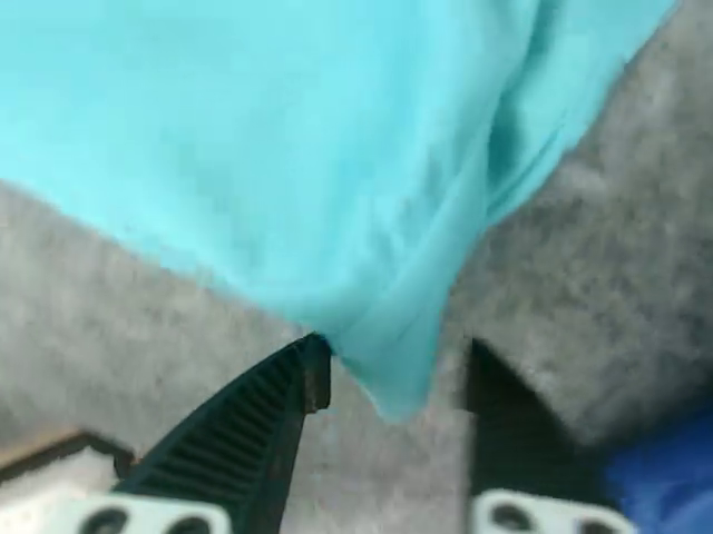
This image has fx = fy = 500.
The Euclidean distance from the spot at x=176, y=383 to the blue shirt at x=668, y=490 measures 14 centimeters.
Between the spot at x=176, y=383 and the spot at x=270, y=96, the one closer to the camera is the spot at x=270, y=96.
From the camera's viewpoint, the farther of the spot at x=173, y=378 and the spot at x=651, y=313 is the spot at x=173, y=378.
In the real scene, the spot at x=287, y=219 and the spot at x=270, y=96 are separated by 3 centimeters, point to point.
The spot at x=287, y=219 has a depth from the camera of 12 centimeters.
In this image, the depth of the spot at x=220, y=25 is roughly 10 centimeters.
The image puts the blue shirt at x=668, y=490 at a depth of 13 centimeters.
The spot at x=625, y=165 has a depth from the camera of 11 centimeters.
